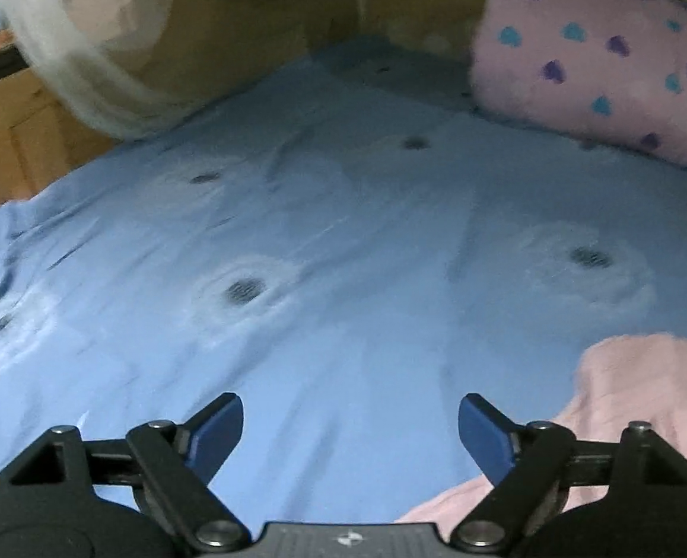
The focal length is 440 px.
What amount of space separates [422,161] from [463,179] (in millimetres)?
87

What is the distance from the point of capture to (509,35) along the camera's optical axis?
709mm

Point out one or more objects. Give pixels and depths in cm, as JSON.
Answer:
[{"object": "bed", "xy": [353, 258], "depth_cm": 48.0}]

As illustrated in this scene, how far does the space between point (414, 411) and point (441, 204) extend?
32.2 centimetres

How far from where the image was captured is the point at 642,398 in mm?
291

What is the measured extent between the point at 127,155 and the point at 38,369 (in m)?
0.496

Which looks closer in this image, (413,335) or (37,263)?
(413,335)

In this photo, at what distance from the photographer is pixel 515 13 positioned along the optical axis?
0.688 m

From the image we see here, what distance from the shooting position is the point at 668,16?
23.05 inches

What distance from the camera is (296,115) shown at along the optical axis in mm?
877

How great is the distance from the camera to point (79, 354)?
1.242ft

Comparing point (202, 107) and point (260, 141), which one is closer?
point (260, 141)

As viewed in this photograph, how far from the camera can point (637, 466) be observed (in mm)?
74

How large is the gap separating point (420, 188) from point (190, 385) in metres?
0.409

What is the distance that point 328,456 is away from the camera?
0.294m

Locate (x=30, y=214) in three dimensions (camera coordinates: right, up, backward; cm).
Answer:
(-49.0, 10.6, -56.3)

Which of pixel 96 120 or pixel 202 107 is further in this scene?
pixel 202 107

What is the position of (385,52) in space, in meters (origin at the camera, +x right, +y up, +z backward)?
(0.137, 0.756, -1.338)
